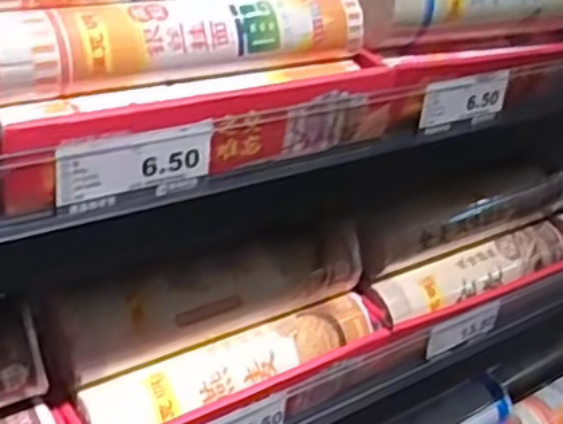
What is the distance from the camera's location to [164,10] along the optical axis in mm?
433

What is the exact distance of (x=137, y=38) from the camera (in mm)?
420

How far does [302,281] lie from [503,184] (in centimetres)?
23.0

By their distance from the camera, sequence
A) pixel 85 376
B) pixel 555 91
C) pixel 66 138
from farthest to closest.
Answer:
1. pixel 555 91
2. pixel 85 376
3. pixel 66 138

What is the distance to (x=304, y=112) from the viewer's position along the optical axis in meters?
0.477

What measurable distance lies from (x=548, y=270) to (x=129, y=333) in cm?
42.6

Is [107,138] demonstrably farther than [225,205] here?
No

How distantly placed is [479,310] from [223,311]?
0.264 meters

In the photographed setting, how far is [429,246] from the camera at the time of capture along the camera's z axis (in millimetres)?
668

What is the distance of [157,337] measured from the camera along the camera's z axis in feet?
1.746

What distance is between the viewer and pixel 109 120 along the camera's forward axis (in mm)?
399

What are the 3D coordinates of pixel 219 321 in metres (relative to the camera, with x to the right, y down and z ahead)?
(-0.045, 0.078, 0.561)

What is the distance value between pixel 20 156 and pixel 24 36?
6.1 centimetres

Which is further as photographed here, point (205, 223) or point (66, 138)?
point (205, 223)

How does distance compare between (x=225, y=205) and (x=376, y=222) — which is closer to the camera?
(x=225, y=205)

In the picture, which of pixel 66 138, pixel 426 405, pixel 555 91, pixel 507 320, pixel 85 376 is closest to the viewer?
pixel 66 138

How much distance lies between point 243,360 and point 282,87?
218 millimetres

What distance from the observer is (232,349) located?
0.576 meters

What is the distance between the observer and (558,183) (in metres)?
0.759

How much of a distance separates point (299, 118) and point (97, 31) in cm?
13.4

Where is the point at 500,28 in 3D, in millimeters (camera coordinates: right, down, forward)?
(167, -139, 586)

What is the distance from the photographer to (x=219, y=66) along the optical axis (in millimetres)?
457

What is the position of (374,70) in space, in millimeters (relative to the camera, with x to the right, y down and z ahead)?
(61, -92, 504)
